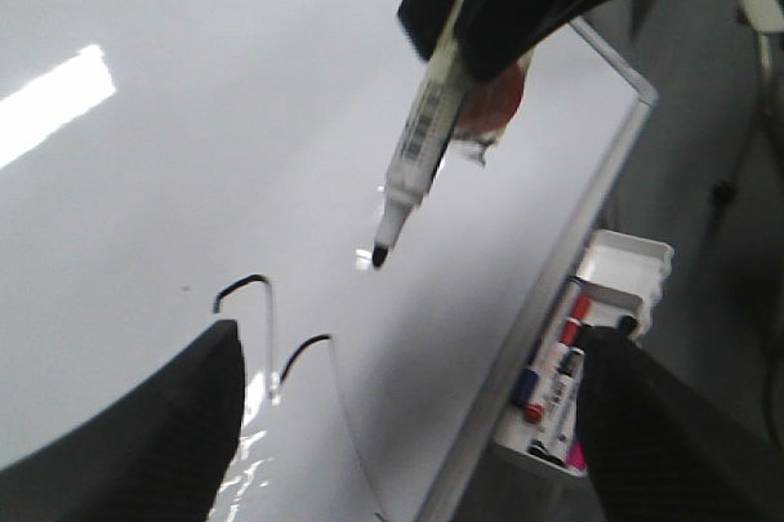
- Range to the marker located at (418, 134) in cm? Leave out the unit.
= 18.2
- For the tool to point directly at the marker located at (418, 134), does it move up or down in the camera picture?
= up
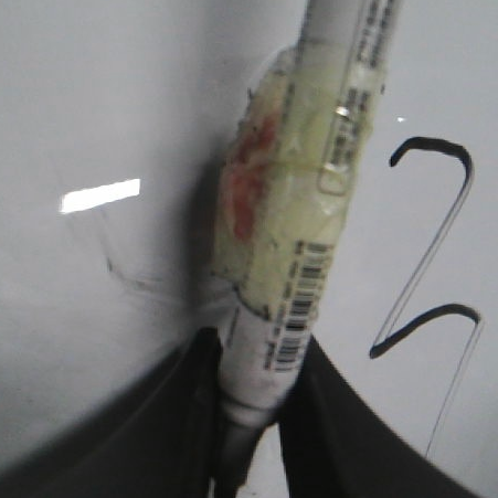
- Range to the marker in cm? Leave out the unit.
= 8.1
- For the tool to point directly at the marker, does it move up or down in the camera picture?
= up
